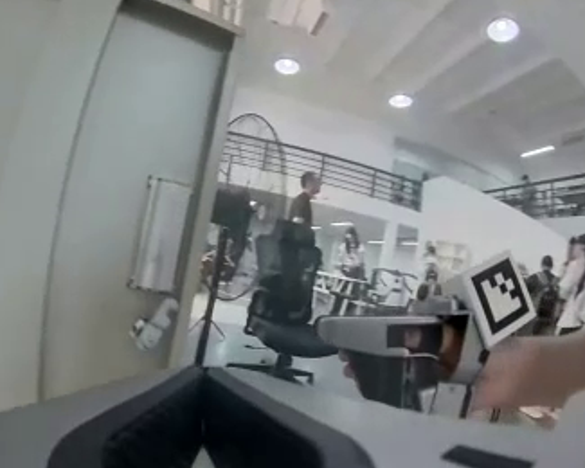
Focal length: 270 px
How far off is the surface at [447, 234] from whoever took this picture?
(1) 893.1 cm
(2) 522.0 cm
2
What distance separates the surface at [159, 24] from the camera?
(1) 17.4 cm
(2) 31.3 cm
1
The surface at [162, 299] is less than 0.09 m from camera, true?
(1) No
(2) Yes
1
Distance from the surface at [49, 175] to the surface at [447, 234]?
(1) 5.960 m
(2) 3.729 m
1
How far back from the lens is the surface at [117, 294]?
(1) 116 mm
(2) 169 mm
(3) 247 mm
2
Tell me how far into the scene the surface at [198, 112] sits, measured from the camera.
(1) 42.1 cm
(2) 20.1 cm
2
